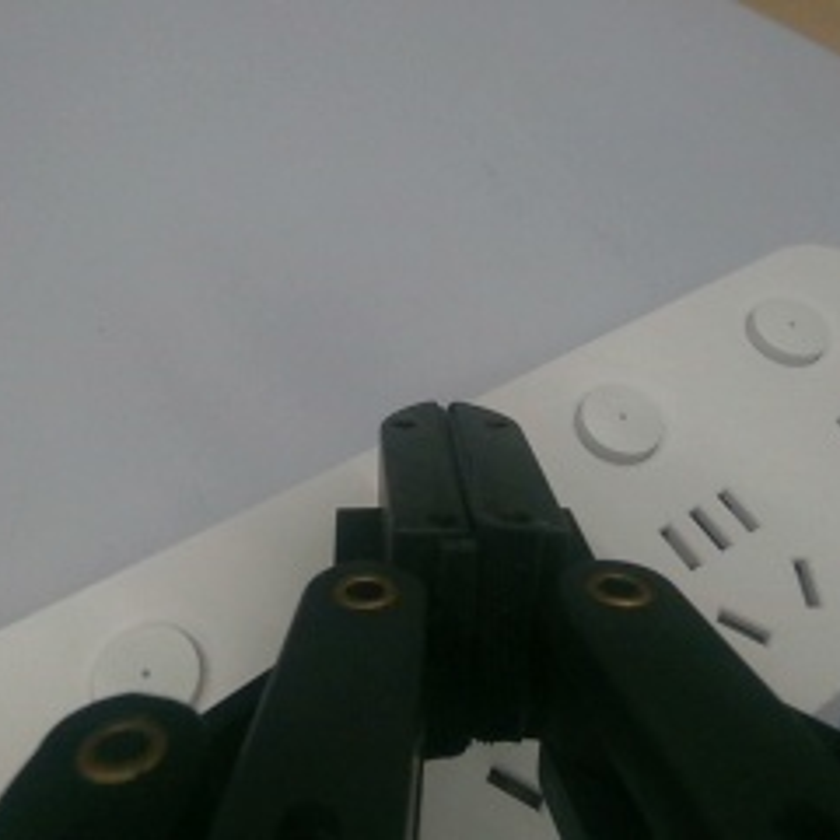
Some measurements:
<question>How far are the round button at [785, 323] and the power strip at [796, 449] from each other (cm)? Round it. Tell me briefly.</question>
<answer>As the crow flies, the round button at [785, 323] to the power strip at [796, 449] is 3cm.</answer>
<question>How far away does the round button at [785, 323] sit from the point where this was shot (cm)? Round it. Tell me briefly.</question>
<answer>The round button at [785, 323] appears at a camera distance of 14cm.</answer>
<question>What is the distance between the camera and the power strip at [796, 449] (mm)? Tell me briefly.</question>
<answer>The power strip at [796, 449] is at a depth of 131mm.</answer>
